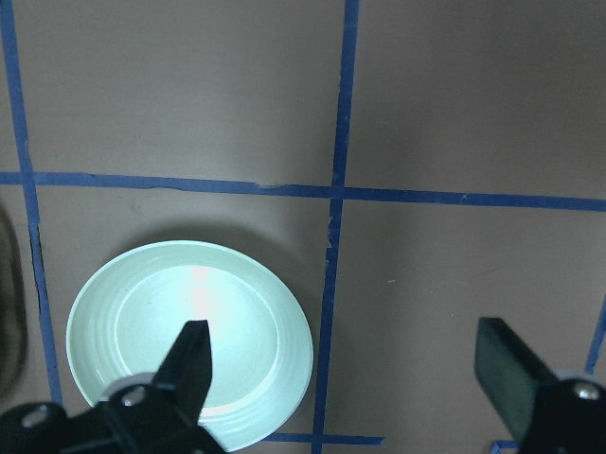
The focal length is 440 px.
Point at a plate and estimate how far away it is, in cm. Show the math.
Pixel: (131, 309)
Edge pixels: (76, 298), (309, 377)
Span in the image = sqrt((309 - 76)^2 + (377 - 298)^2) = 246 px
True span: about 19.3 cm
Depth = focal length * true span / span in the image = 440 * 19.3 / 246 = 34.5 cm
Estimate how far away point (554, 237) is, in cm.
35.7
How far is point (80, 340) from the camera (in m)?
0.357
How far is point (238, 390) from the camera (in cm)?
38.7
